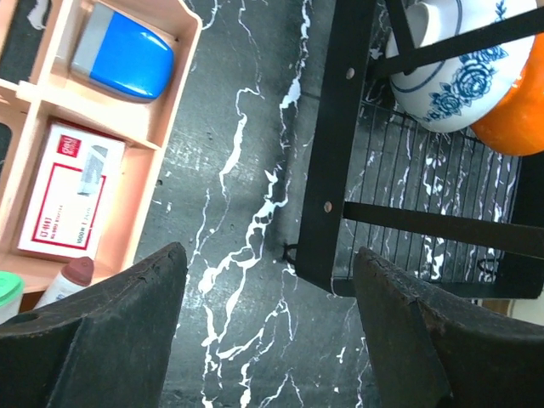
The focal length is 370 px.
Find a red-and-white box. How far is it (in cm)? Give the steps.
Position in the image: (79, 167)
Opposite edges: (57, 254), (90, 131)
Size in the image = √((90 − 57)² + (254 − 131)²) = 127 px
True size ≈ 6.8 cm
Depth = focal length × true size ÷ size in the image = 370 × 6.8 ÷ 127 = 19.8 cm
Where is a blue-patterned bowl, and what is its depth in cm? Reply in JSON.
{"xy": [452, 89], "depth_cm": 25.8}
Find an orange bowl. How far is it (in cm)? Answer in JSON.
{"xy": [542, 110], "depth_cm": 28.3}
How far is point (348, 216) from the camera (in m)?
0.25
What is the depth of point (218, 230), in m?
0.28
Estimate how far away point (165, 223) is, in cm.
26.2
